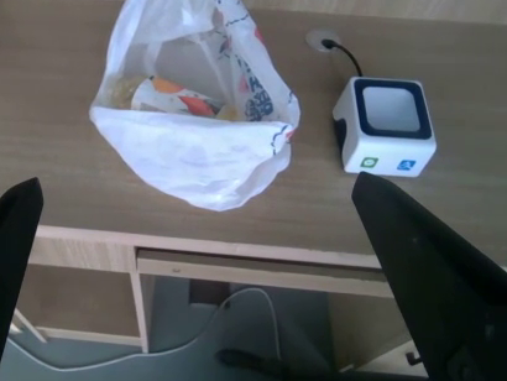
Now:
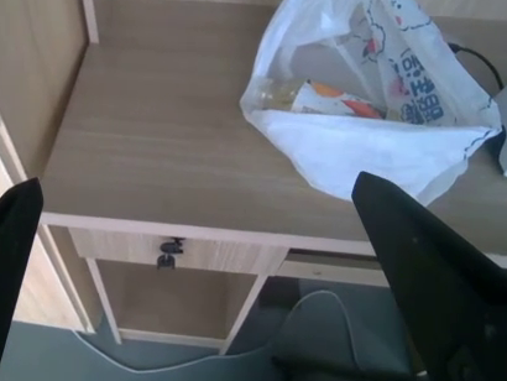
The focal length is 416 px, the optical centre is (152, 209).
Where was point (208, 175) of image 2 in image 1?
[49, 172]
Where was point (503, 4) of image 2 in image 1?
[381, 1]
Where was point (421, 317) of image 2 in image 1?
on the gripper
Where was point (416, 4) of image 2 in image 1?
out of view
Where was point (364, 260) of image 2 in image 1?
[210, 257]
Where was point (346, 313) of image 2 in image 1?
[273, 310]
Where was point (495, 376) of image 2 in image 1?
on the gripper
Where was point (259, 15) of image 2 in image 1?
hidden
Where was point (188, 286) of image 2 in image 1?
[110, 284]
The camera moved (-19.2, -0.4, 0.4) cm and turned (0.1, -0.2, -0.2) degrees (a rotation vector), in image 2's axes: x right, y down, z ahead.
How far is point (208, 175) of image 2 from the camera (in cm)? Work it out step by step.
Same point in image 1: (49, 172)
Lens distortion: small
With the camera's turn undone = (49, 172) rotated by (-0.1, 0.2, 0.2) degrees = (51, 172)
Disparity in x = 51 − 208 = -157 px
Pixels from centre = 51 − 152 = -101 px
Depth = (focal length × move right − pixels from centre × move ahead) ÷ disparity = (416 × (-19.2) − (-101) × 0.4) ÷ (-157) = (-7987.2 − (-40.4)) ÷ (-157) = -7946.8 ÷ (-157) = 50.6 cm
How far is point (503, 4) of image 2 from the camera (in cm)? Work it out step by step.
Same point in image 1: (381, 1)
Lens distortion: too large to triangulate
Estimated depth ≈ 66.2 cm
